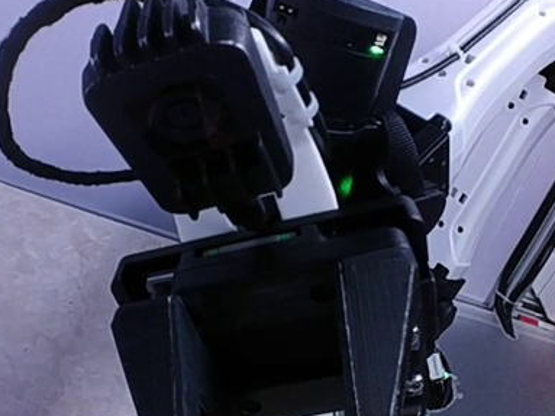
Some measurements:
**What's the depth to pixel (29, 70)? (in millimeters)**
606

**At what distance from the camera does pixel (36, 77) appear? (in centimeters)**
61.0

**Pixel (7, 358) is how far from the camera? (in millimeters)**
372

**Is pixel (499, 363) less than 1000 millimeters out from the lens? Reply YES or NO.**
YES

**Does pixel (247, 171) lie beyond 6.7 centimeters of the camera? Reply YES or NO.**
YES

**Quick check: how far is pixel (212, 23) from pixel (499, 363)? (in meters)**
0.648

